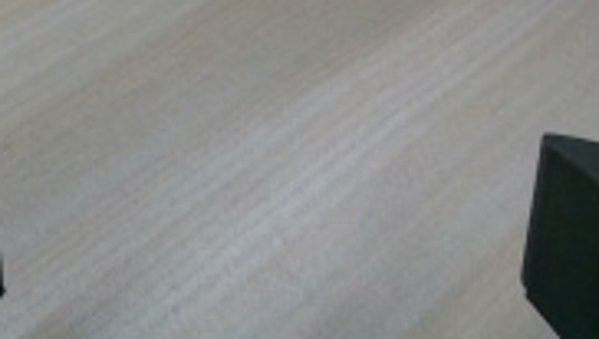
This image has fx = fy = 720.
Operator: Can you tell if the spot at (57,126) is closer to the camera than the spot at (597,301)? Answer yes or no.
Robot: No
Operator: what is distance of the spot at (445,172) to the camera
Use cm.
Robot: In camera coordinates, the spot at (445,172) has a depth of 14.8 cm.
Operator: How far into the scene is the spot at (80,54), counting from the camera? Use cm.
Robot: From where the picture was taken, the spot at (80,54) is about 15.0 cm away.
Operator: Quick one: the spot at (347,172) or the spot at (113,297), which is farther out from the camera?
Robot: Checking the spot at (113,297) against the spot at (347,172), the farther from the camera turns out to be the spot at (347,172).
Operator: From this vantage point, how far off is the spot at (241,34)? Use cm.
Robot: The depth of the spot at (241,34) is 16.0 cm.
